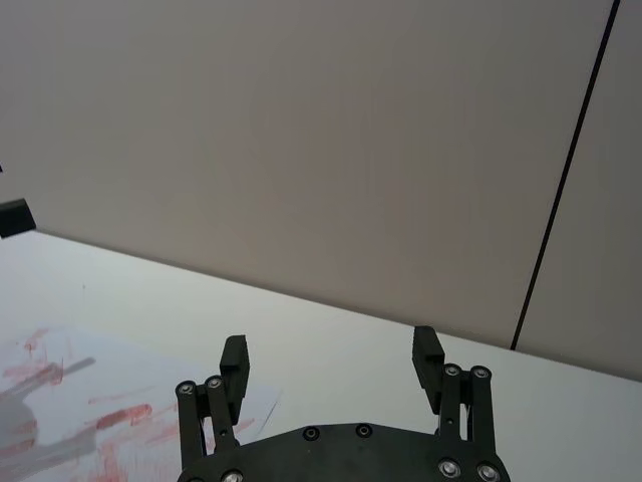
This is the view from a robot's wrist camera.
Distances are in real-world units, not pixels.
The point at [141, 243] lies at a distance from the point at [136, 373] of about 0.238m.
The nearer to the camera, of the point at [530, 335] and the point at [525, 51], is the point at [525, 51].
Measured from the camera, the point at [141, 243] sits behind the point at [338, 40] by 0.210m.
